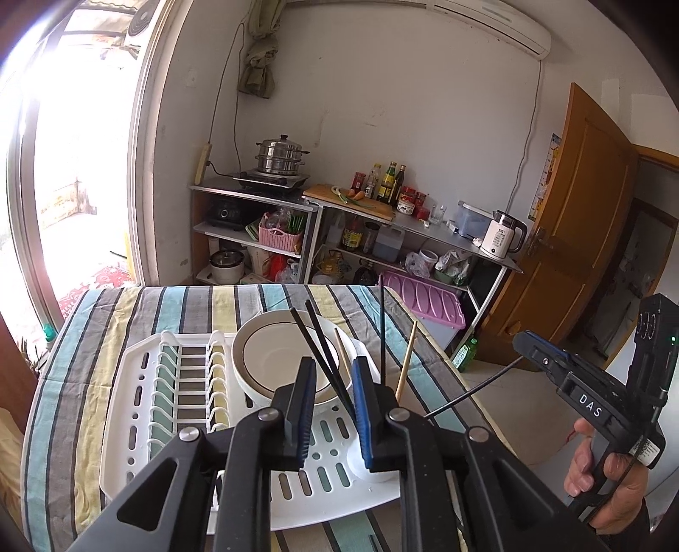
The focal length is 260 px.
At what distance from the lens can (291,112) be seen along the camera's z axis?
4.337 ft

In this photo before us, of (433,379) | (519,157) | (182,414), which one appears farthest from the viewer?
(519,157)

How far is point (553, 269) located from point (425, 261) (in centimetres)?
85.0

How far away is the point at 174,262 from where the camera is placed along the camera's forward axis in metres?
1.292

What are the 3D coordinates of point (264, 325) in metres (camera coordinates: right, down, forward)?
(-0.095, 0.037, 0.334)

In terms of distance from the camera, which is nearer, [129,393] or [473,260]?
[129,393]

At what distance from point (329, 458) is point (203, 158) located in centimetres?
143.5

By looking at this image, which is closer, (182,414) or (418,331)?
(182,414)

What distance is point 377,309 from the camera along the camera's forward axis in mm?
563

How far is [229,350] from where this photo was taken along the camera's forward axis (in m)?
0.371

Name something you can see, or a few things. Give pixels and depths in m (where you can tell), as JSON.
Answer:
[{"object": "dish rack", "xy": [178, 382], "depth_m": 0.298}, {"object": "striped tablecloth", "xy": [106, 331]}]

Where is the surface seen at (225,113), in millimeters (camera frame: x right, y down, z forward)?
(-638, -1058, 1127)

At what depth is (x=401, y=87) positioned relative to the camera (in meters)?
1.155

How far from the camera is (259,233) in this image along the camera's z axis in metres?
1.353

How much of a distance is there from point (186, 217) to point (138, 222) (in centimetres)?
31.4

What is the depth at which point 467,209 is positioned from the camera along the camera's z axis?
127.8 cm

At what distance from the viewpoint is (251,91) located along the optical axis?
118.5 centimetres

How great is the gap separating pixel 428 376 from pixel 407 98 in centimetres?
155.3
